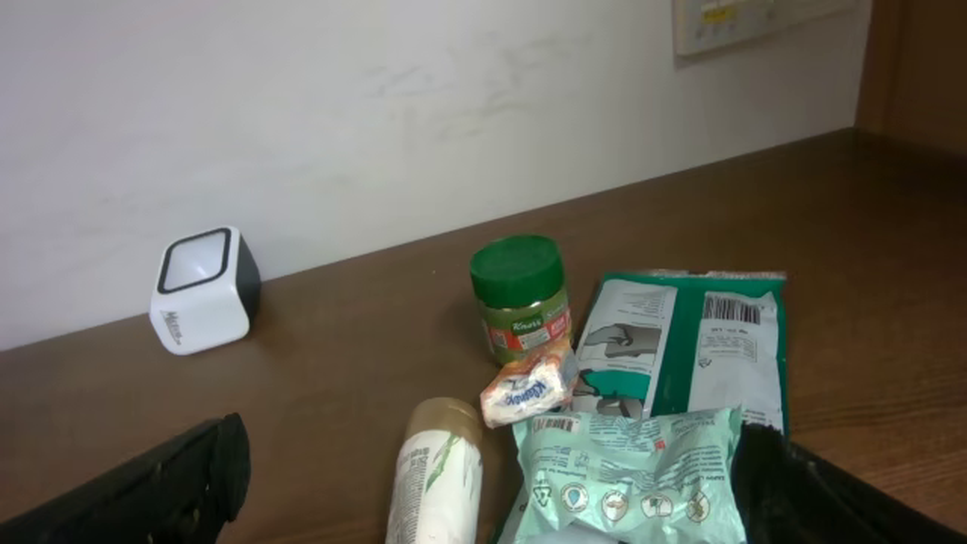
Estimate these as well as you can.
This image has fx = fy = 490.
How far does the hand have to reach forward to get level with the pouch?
It's 9.8 cm.
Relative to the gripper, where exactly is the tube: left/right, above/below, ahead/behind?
2.1 cm to the left, 12.5 cm down and 11.3 cm forward to reach the tube.
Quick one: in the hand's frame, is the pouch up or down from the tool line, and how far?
A correction of 11.3 cm down.
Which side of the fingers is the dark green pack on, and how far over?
It's 18.3 cm to the right.
